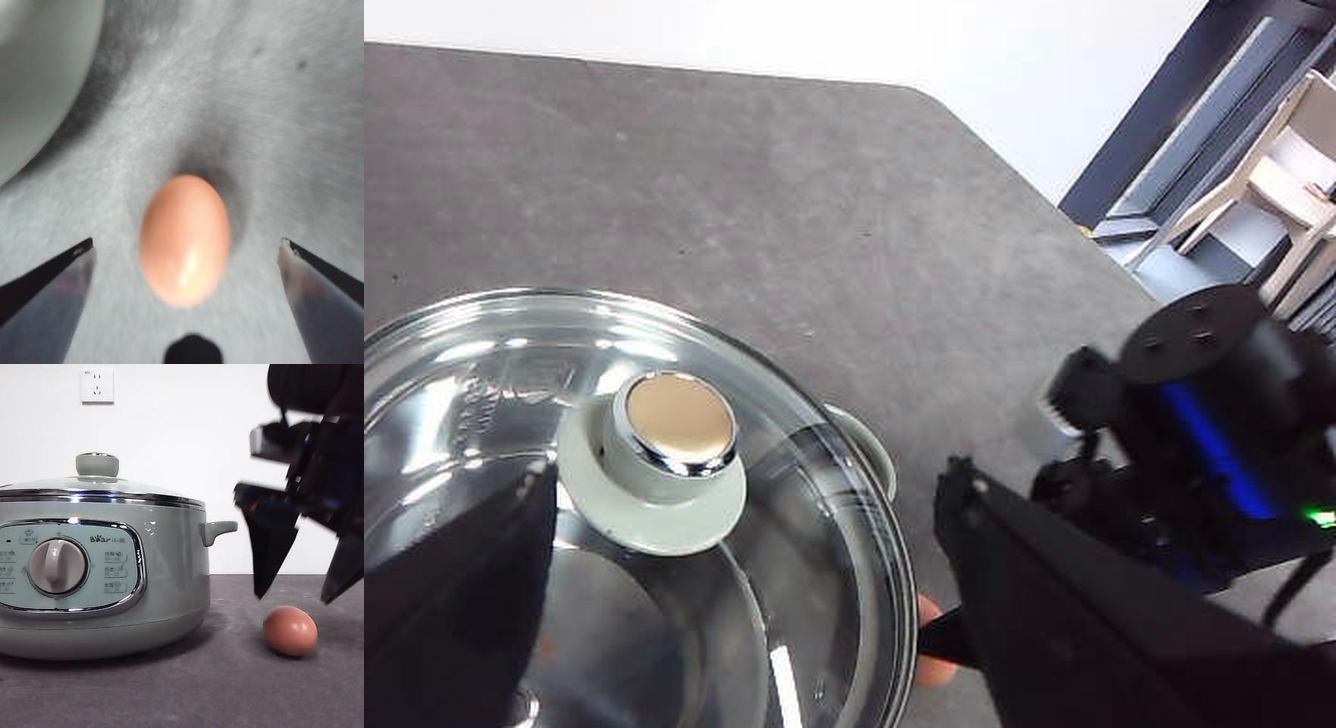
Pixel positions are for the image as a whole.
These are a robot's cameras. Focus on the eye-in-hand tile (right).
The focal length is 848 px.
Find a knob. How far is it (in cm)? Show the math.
Position in the image: (671, 439)
Opposite edges: (651, 373), (651, 552)
Size in the image = 552 − 373 = 179 px
Physical size ≈ 5.9 cm
Distance = focal length × physical size ÷ size in the image = 848 × 5.9 ÷ 179 = 28.0 cm
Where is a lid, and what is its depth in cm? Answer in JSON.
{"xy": [437, 467], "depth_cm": 33.9}
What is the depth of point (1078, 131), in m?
1.577
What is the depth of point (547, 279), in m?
0.608
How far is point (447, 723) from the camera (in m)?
0.092
